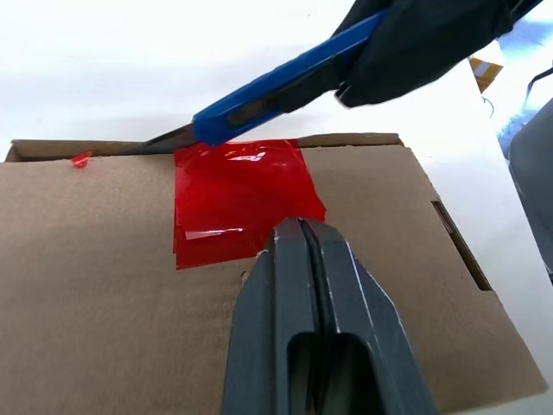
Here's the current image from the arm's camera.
> At what distance from the camera does the blue cutter located at (285, 79) appear?
a. 2.1 inches
b. 4.1 inches
c. 1.1 inches
b
> At what distance from the camera does the red tape located at (242, 198) appear?
a. 4.6 inches
b. 3.1 inches
c. 2.2 inches
a
> At what distance from the camera does pixel (14, 335) appear?
a. 6.9 inches
b. 3.2 inches
b
> At what distance from the camera does pixel (305, 221) appear?
a. 7.2 inches
b. 3.7 inches
b
> At what distance from the camera does pixel (202, 227) appear?
a. 2.9 inches
b. 4.2 inches
c. 6.1 inches
b
